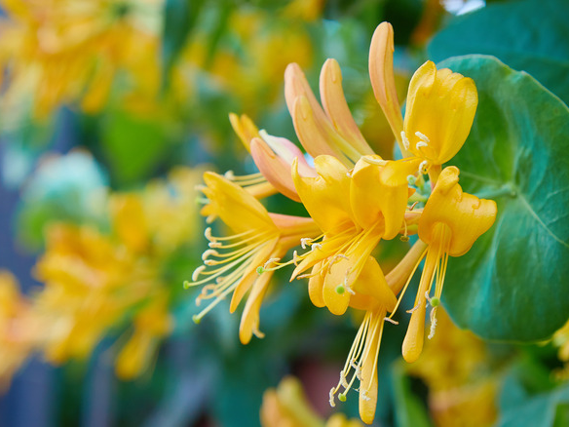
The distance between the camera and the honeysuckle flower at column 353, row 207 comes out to 117 millimetres.
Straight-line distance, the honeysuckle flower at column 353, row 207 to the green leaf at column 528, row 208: 31 millimetres.
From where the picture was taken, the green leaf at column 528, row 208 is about 135 millimetres away.
